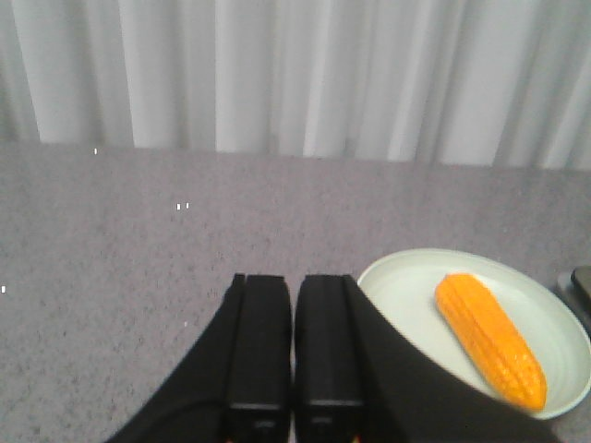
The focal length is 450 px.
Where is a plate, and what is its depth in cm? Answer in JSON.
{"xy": [399, 283], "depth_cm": 46.2}
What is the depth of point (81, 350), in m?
0.383
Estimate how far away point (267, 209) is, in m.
0.596
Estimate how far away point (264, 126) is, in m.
0.751
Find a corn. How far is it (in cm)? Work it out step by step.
Location: (487, 334)
Endpoints: (446, 276), (539, 409)
Size in pixels = √((539 - 446)² + (409 - 276)²) = 162 px
Actual size ≈ 13.1 cm
Distance = focal length × actual size / size in pixels = 450 × 13.1 / 162 = 36.4 cm
